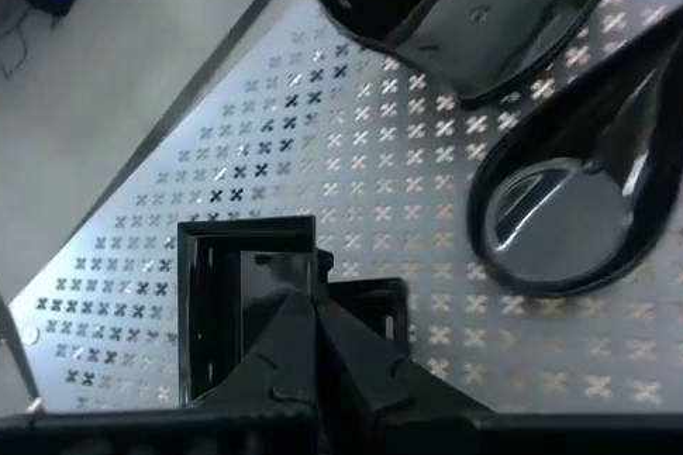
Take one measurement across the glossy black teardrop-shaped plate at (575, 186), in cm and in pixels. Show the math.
Physical size: about 5.9 cm
Edges: (570, 85), (667, 220)
Apparent size = sqrt((667 - 570)^2 + (220 - 85)^2) = 166 px
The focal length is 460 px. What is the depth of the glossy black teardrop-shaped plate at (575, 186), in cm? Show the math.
Distance = focal length * physical size / apparent size = 460 * 5.9 / 166 = 16.3 cm
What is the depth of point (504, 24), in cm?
18.7
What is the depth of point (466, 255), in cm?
18.7
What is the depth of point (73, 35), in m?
2.08
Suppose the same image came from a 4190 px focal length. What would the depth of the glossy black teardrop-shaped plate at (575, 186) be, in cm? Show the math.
Distance = focal length * physical size / apparent size = 4190 * 5.9 / 166 = 148.9 cm
